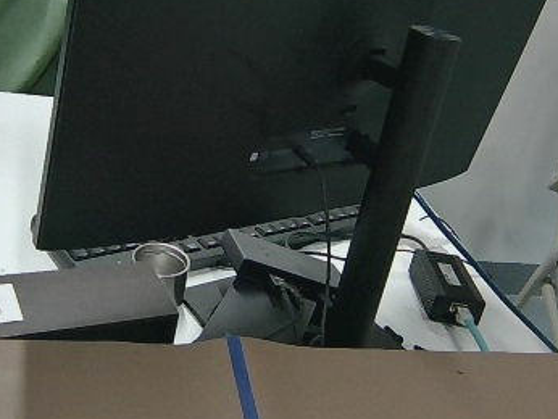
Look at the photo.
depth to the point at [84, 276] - 25.6 inches
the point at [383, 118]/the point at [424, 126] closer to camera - the point at [424, 126]
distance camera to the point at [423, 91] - 22.7 inches
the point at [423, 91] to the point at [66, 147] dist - 10.7 inches
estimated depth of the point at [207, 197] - 24.2 inches
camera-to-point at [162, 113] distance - 21.2 inches
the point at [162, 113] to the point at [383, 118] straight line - 9.2 inches
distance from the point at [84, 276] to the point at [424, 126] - 12.5 inches
